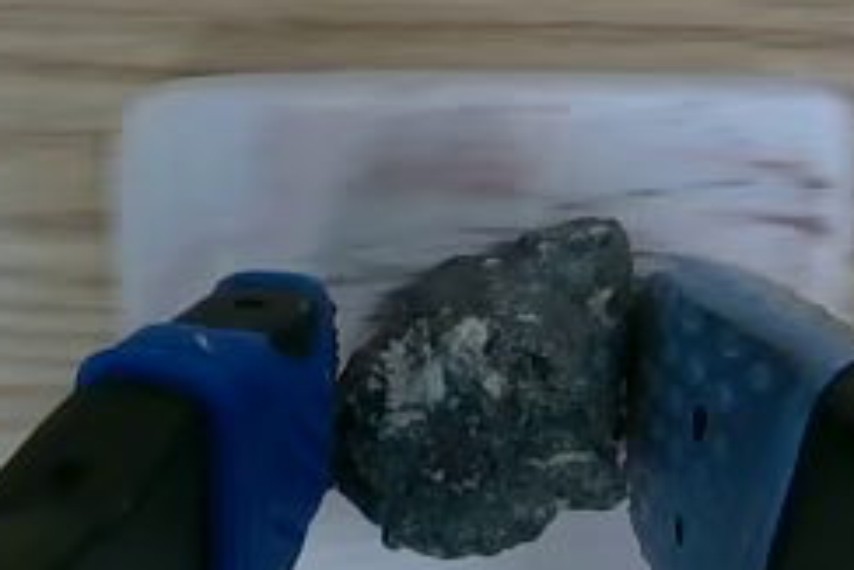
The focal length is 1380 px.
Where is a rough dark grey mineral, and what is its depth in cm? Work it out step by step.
Pixel: (481, 396)
Endpoints: (484, 253), (484, 554)
Span in pixels = 554 − 253 = 301 px
True span ≈ 3.0 cm
Distance from the camera = focal length × true span / span in pixels = 1380 × 3.0 / 301 = 13.8 cm
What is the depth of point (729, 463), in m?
0.117
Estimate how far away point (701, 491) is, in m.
0.122
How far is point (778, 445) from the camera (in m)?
0.109
